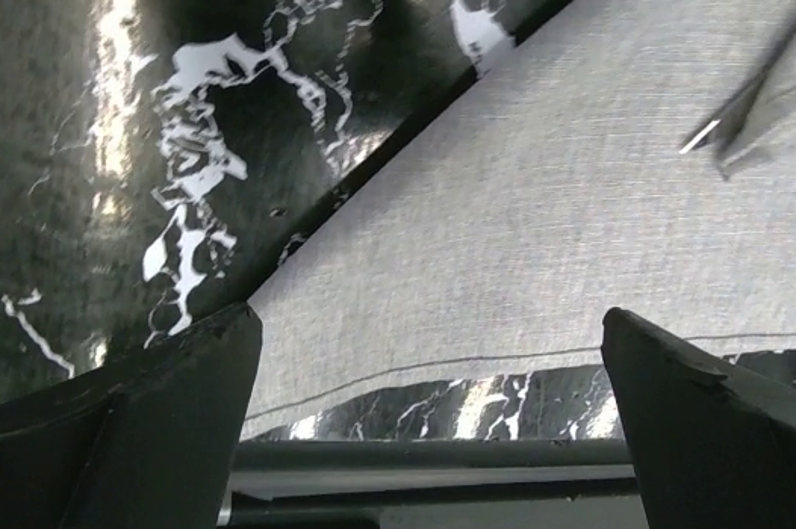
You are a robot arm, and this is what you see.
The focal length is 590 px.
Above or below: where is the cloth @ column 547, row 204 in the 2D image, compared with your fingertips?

In the 2D image, the cloth @ column 547, row 204 is above the fingertips.

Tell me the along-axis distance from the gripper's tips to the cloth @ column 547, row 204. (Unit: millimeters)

71 mm or so.

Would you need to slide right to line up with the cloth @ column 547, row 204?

yes

